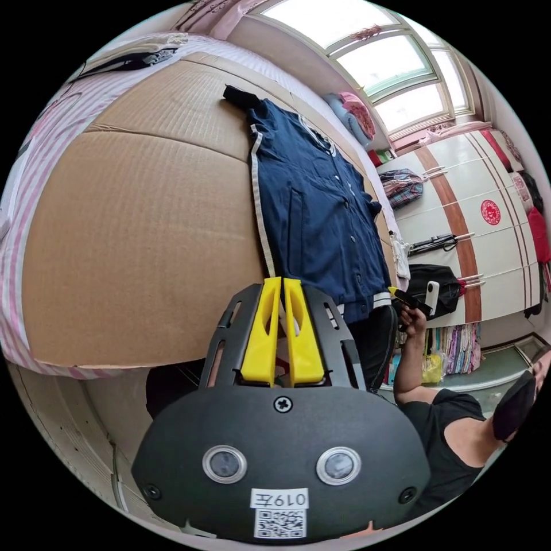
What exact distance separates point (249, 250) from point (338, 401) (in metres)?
0.171

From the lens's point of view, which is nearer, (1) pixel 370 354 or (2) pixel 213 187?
(2) pixel 213 187

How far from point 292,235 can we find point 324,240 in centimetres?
8.6

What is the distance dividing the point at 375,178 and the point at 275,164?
1385mm

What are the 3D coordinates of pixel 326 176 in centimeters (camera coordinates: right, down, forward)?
(12.5, -26.9, 36.4)

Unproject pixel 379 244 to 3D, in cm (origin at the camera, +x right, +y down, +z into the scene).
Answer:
(38.6, -13.4, 54.2)

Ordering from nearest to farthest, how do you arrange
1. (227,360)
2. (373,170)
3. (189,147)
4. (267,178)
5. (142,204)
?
(227,360) → (142,204) → (189,147) → (267,178) → (373,170)

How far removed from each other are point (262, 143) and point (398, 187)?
89.29 inches

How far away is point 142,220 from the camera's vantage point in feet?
0.367

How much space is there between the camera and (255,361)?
6.6cm

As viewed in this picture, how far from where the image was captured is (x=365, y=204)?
1.770ft

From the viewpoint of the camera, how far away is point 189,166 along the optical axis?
0.148 meters

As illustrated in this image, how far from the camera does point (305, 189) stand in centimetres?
27.3

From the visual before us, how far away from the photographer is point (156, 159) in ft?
0.393

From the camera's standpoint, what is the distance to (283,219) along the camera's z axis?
224mm

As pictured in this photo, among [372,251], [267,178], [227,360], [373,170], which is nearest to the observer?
[227,360]

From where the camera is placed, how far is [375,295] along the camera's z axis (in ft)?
1.408

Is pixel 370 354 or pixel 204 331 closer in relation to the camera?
pixel 204 331

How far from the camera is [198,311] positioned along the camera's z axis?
0.458 feet

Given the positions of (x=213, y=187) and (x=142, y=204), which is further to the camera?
(x=213, y=187)

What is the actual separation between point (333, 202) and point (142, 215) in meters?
0.363

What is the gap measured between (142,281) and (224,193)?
0.135 meters

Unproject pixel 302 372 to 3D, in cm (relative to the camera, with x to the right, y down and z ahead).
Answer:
(1.0, 4.0, 6.2)
